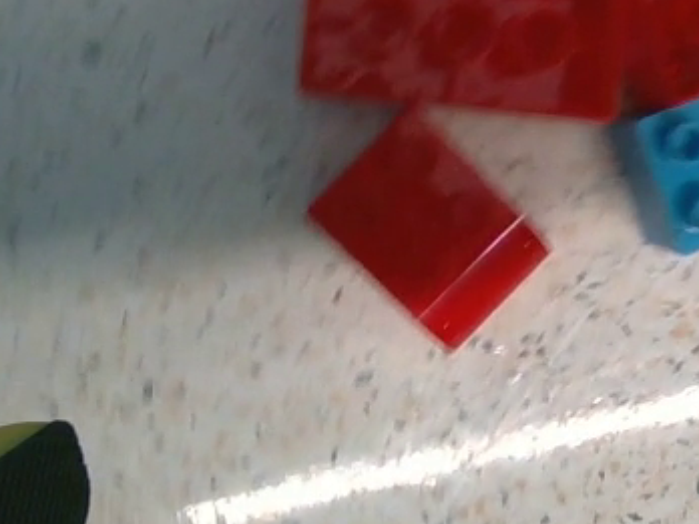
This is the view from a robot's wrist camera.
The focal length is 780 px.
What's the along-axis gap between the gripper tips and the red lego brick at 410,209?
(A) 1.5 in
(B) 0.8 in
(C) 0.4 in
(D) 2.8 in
D
